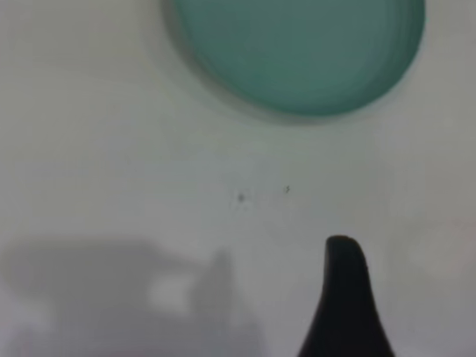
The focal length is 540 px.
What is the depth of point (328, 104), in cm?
39.8
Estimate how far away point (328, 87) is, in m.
0.405
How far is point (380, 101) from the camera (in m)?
0.417
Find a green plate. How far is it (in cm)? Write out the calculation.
Location: (306, 23)
Edge pixels: (181, 25), (423, 25)
Apparent size = 423 − 181 = 242 px
Actual size ≈ 18.6 cm
Distance = focal length × actual size ÷ apparent size = 540 × 18.6 ÷ 242 = 41.5 cm
